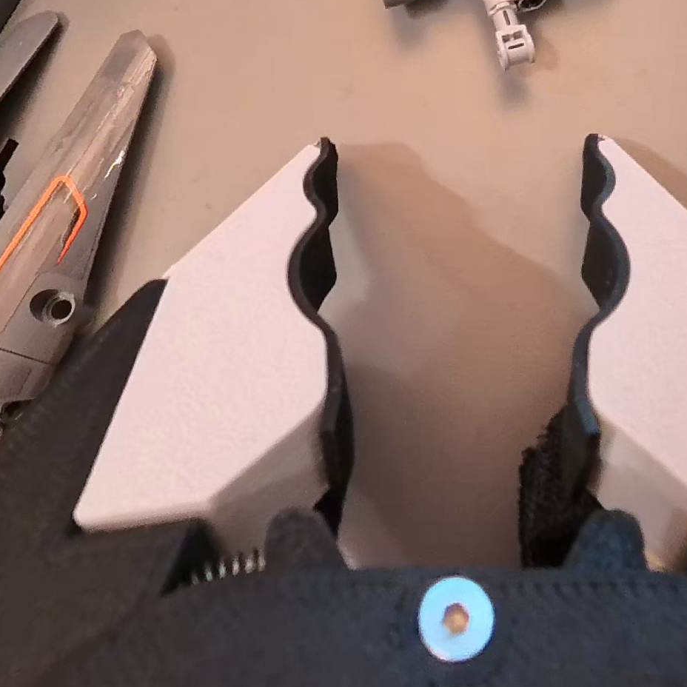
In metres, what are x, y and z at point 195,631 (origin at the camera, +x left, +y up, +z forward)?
(0.011, -0.022, 0.058)

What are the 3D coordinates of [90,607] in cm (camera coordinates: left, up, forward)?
(2.1, -2.2, 6.6)

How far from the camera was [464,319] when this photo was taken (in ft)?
0.47

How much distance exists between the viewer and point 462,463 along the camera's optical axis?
0.14 m

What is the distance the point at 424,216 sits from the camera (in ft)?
0.48

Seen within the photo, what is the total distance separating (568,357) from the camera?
138mm

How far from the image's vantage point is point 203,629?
5.8 centimetres

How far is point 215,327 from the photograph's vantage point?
0.09m

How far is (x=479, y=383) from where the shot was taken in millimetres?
144

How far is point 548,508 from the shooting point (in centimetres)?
13.8

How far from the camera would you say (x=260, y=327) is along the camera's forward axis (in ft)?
0.29

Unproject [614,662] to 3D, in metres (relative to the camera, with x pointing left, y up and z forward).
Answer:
(-0.022, -0.024, 0.050)
